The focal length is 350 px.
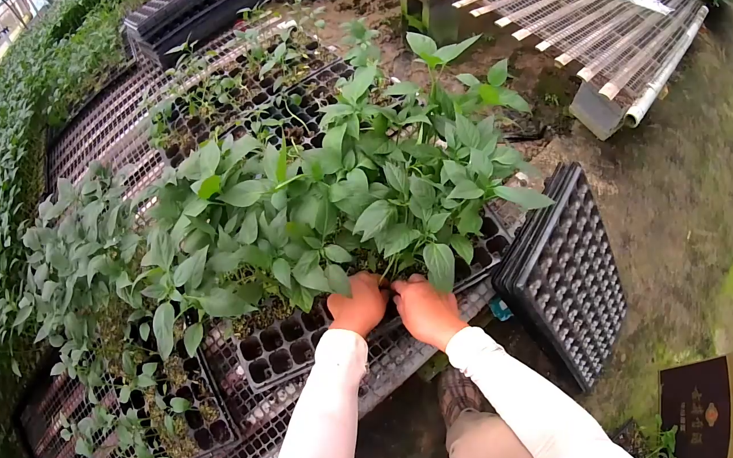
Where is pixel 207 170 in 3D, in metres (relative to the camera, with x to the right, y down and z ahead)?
(-0.222, -0.081, 0.446)

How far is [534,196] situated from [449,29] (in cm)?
135.9

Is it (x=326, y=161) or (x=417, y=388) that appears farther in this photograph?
(x=417, y=388)

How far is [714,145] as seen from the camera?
1.068 m

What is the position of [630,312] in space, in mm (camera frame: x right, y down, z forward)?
(777, 247, 799)

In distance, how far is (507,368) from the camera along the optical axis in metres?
0.385

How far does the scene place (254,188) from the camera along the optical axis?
44.1 centimetres

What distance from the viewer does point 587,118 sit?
107.8 cm

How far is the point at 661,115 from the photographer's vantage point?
3.721 feet

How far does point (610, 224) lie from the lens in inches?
37.30

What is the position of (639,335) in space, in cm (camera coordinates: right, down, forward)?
(79.8, 31.3, 76.4)

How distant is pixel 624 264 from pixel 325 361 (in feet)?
3.195

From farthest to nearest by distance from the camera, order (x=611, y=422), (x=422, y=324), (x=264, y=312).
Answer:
(x=611, y=422), (x=264, y=312), (x=422, y=324)

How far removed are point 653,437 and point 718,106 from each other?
197.3cm

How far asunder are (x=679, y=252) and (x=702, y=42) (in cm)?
242.3

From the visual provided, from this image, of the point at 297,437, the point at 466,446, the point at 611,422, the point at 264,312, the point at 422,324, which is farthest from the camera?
the point at 611,422

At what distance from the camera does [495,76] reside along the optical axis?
49.7 cm

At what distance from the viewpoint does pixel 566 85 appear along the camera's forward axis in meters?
1.419

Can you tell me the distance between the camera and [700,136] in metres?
1.100

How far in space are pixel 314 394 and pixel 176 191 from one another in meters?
0.338

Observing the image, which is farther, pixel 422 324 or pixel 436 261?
pixel 422 324

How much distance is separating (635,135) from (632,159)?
16.5 cm

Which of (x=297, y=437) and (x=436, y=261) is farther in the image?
(x=436, y=261)
